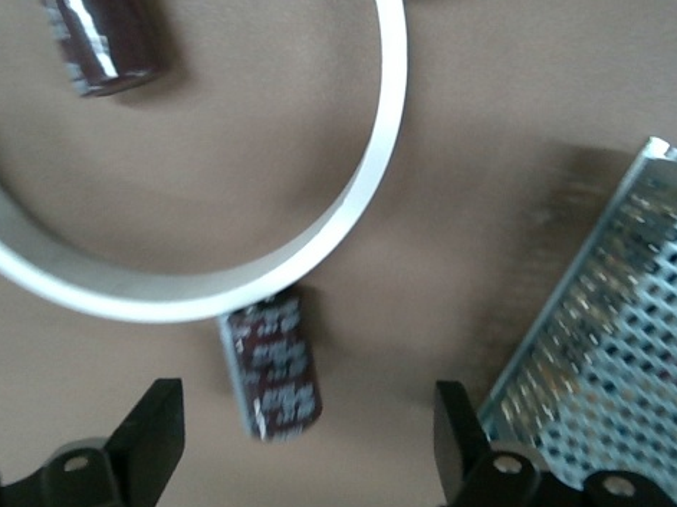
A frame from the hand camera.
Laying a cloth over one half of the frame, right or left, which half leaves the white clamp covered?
Left.
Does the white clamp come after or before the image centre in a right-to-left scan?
After.
